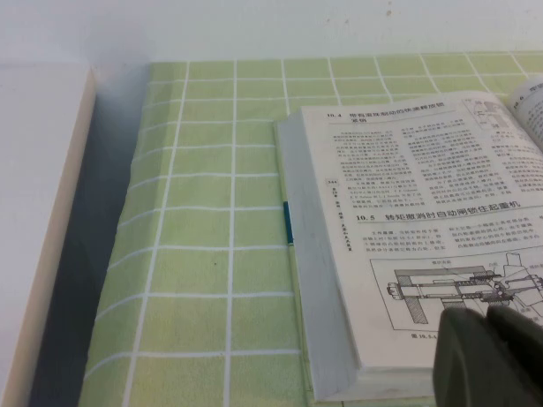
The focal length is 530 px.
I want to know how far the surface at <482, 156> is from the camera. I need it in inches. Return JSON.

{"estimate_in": 15.5}

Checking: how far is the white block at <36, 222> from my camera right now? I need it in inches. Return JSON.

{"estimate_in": 15.1}

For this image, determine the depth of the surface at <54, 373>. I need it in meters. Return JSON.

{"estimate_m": 0.656}

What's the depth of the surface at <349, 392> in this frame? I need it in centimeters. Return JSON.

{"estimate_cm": 25.2}

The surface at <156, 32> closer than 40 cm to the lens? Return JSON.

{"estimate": false}

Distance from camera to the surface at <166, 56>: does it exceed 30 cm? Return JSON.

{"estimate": true}

